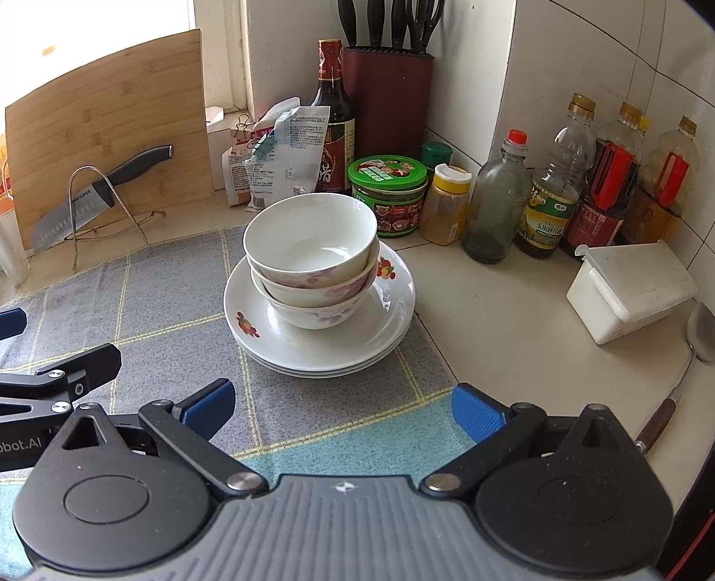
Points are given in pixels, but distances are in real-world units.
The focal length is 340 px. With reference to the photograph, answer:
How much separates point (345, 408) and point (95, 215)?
0.44m

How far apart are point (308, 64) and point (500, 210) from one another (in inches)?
14.44

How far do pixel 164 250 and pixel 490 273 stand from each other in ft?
1.47

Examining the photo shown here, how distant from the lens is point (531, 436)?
0.232 ft

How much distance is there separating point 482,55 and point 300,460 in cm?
48.1

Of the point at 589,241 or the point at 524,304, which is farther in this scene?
the point at 589,241

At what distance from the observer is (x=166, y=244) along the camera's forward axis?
0.43m

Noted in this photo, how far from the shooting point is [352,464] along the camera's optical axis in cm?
24.6

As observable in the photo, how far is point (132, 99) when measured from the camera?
33.0 centimetres

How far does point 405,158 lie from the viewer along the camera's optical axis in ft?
1.48

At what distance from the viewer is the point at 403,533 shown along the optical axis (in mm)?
41

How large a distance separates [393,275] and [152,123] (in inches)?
14.91

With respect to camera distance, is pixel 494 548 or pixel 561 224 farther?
pixel 561 224

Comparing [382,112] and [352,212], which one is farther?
[382,112]

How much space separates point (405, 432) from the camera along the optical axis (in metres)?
0.27

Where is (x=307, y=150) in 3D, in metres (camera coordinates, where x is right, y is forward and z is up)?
(-0.067, 0.428, 0.192)

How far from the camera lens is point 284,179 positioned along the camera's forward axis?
44.9cm

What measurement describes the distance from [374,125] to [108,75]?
0.41m

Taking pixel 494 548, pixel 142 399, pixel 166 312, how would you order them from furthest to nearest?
pixel 166 312
pixel 142 399
pixel 494 548

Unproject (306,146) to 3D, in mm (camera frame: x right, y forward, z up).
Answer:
(-68, 425, 196)

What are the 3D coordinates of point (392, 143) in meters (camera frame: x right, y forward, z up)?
(0.053, 0.472, 0.221)

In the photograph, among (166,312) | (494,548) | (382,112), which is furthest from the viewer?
(382,112)

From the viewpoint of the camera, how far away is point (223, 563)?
3.2 centimetres
